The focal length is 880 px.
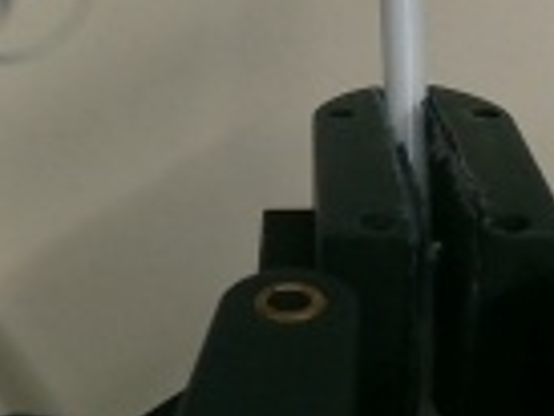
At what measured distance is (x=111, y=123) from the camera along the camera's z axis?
0.169m

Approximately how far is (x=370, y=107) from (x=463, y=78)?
0.083 metres

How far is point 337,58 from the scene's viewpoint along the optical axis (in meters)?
0.178

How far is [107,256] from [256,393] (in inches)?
4.02

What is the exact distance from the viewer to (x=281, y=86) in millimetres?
175

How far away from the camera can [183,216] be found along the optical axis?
164 millimetres

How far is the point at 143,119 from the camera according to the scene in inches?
6.69

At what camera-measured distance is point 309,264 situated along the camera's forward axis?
0.085m

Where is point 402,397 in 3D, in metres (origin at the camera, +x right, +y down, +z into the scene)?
(0.011, 0.017, 0.081)

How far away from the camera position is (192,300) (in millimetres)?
160

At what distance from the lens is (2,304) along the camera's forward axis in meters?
0.157

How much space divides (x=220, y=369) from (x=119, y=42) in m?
0.121

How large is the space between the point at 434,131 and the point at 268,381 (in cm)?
4.2

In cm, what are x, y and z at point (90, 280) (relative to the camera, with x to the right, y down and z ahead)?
(-3.2, 1.2, 15.9)

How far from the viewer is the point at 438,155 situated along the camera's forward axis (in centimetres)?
9.4

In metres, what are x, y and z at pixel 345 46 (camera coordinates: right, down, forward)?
(0.014, -0.033, 0.179)
